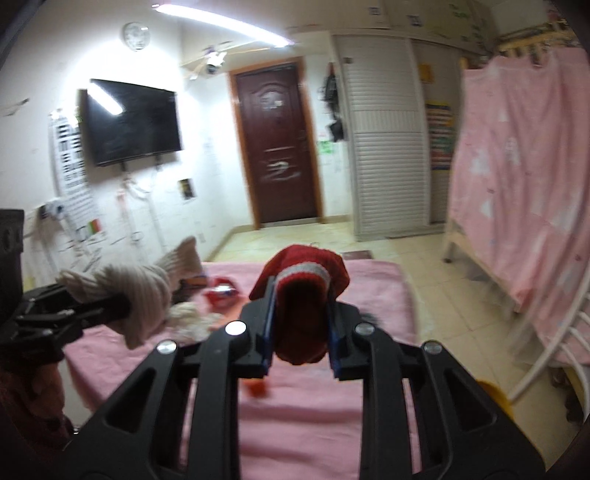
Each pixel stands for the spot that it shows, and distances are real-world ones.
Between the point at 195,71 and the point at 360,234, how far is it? Roughly 2.46 m.
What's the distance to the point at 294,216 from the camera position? Roughly 2.85 m.
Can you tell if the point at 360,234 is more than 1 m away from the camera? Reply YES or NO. YES.
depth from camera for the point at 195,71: Roughly 1.78 m.
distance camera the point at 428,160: Roughly 1.81 m.
